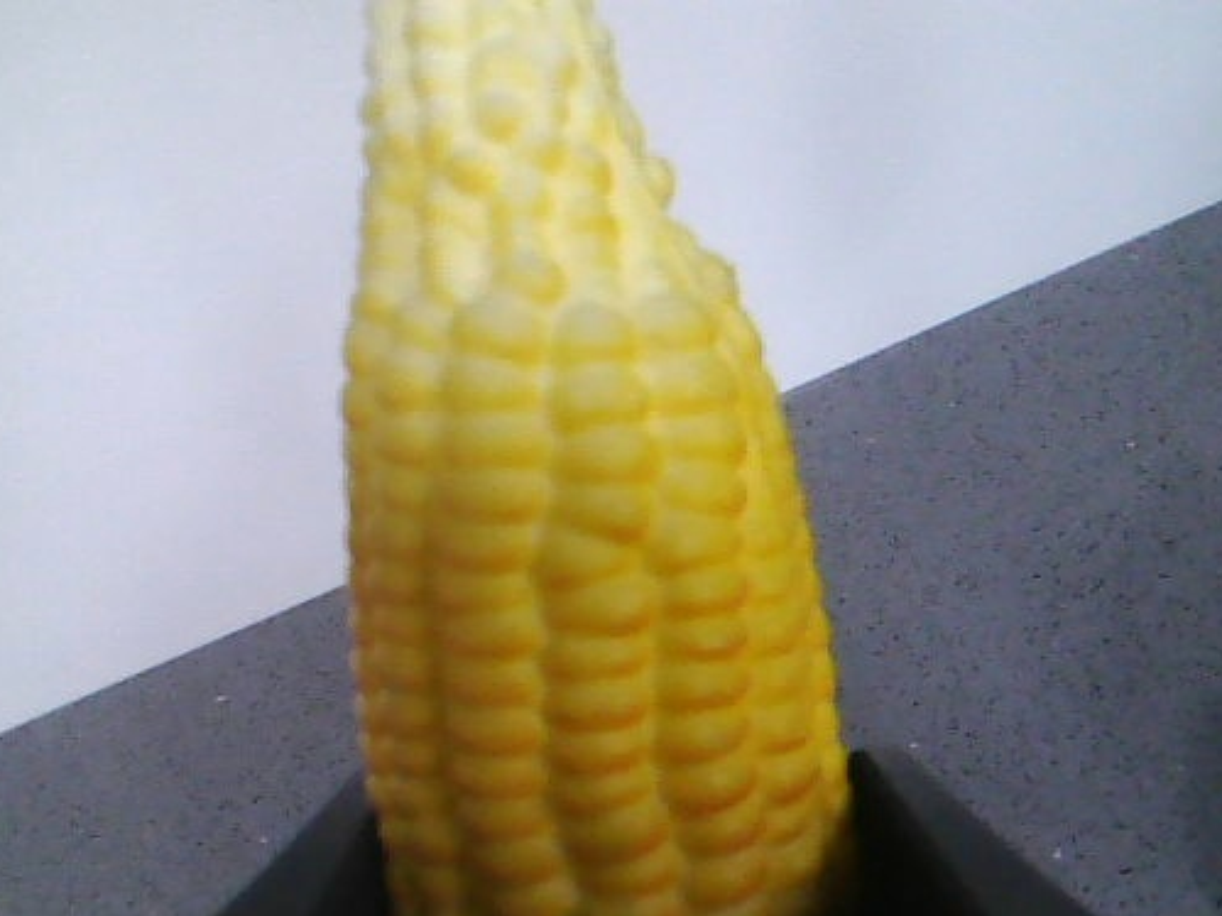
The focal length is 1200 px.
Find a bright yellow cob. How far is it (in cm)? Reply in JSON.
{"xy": [596, 672], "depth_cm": 9.0}
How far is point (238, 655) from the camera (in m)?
0.578
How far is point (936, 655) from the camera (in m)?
0.501
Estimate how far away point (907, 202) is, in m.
0.541
